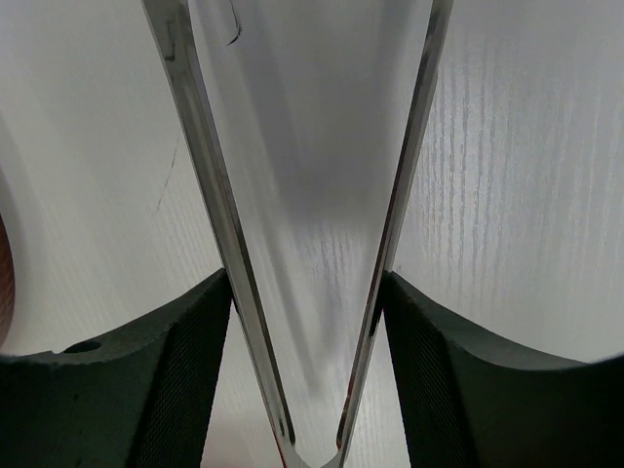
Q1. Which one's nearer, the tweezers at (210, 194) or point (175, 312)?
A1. Point (175, 312)

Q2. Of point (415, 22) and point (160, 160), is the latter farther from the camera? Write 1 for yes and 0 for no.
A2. 1

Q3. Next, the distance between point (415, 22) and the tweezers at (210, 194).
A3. 10 centimetres

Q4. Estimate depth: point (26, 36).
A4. 15 centimetres

